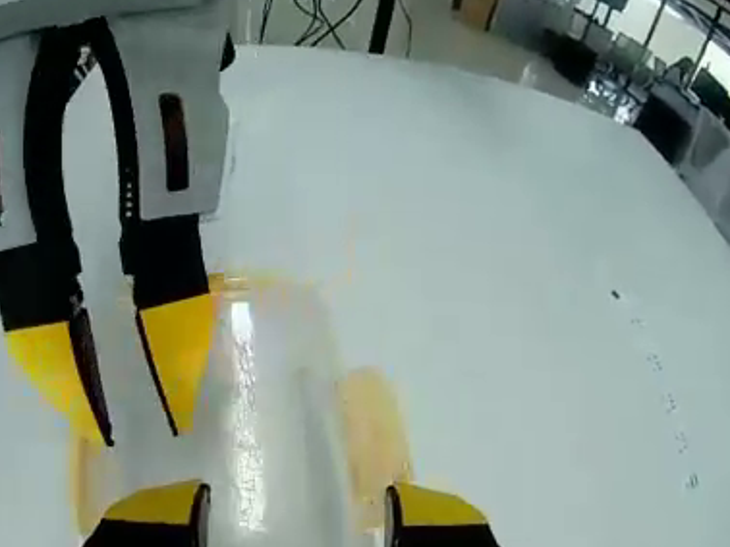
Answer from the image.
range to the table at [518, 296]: 0.323 m
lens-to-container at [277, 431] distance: 0.212 m
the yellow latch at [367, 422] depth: 0.228 m
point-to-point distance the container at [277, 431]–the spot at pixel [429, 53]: 3.274 m
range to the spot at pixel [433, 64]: 0.637 m
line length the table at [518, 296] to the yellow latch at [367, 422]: 0.172 m
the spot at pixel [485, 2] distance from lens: 3.752 m
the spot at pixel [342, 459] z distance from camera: 0.211 m
